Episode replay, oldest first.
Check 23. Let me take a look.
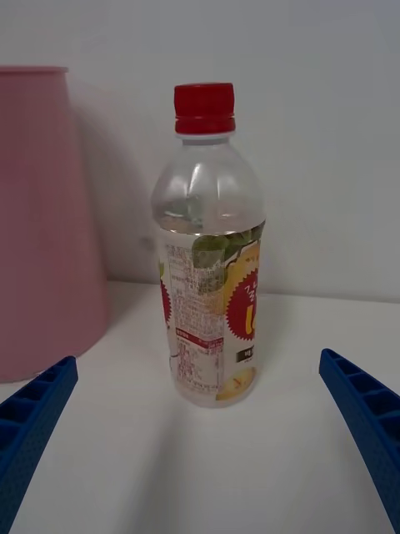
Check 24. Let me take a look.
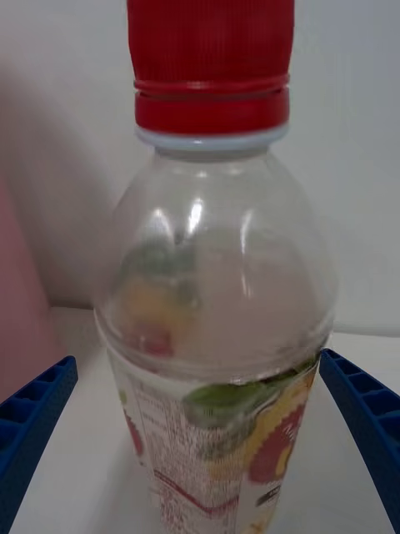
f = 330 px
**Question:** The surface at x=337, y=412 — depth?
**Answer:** It's 21.2 centimetres away.

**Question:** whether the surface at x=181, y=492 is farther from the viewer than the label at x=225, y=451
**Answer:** yes

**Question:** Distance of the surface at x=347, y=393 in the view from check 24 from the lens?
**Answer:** I'd say 11.8 centimetres.

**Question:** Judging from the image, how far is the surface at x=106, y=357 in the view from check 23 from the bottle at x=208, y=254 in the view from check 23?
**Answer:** Estimated: 16.5 centimetres.

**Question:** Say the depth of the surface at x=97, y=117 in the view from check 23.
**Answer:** The depth is 31.3 centimetres.

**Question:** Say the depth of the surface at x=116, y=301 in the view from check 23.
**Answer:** Close to 36.2 centimetres.

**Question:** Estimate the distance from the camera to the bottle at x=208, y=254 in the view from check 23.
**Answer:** I'd say 17.5 centimetres.

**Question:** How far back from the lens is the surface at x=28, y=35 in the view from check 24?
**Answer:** The depth is 18.4 centimetres.

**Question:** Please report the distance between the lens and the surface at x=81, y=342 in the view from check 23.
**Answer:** Roughly 28.9 centimetres from the viewpoint.

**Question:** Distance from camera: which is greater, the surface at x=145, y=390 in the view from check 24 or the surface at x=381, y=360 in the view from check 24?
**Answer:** The surface at x=381, y=360 in the view from check 24.

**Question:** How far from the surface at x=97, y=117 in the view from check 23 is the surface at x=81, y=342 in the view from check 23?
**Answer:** Looks like 21.2 centimetres.

